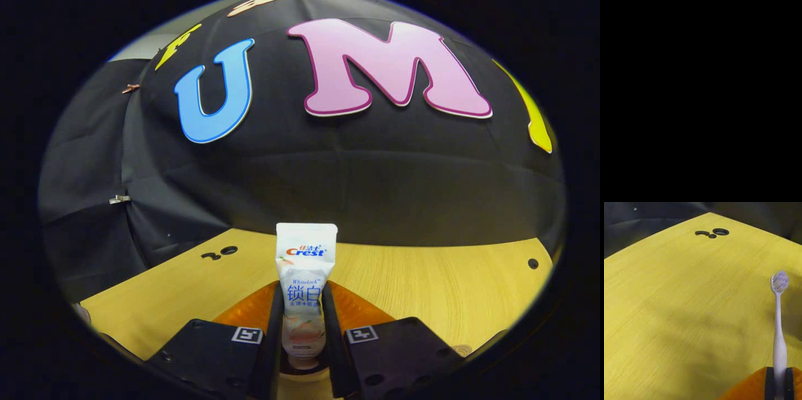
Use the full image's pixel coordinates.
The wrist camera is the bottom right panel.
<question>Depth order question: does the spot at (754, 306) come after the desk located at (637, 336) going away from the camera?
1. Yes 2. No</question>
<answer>1</answer>
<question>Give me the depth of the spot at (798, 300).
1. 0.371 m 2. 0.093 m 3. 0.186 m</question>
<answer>1</answer>
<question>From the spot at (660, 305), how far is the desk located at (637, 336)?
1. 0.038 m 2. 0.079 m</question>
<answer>2</answer>
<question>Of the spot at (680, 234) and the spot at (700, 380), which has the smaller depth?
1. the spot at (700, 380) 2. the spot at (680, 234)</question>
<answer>1</answer>
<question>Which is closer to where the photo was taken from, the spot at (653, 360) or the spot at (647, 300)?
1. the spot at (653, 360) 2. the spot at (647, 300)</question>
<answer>1</answer>
